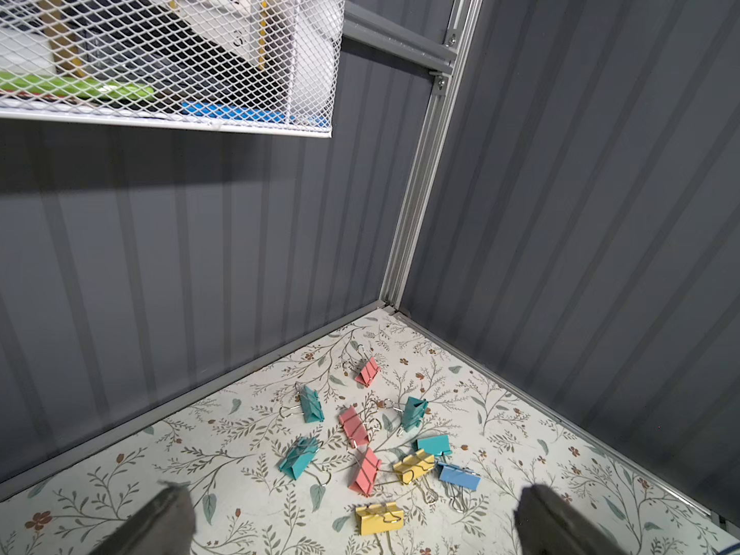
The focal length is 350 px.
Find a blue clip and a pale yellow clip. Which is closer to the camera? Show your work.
Blue clip: pixel (304, 450), depth ≈ 42.6 cm
Pale yellow clip: pixel (383, 518), depth ≈ 38.4 cm
Compare the depths: 38.4 < 42.6
Closer to the camera: pale yellow clip
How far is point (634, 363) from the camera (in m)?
0.56
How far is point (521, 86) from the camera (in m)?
0.56
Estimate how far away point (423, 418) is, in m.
0.53
